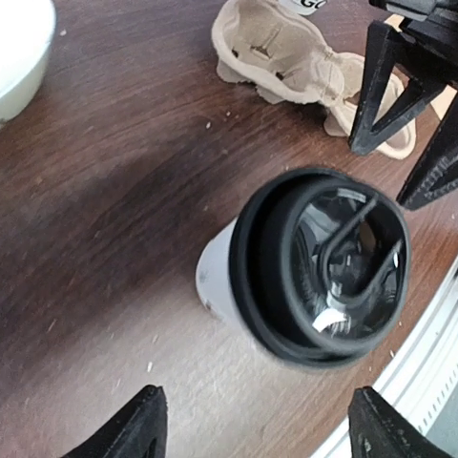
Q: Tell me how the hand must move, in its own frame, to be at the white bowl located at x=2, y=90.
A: Left: 13.3 cm, up: 10.8 cm, forward: 7.5 cm.
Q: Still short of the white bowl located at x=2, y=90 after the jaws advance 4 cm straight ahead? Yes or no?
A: Yes.
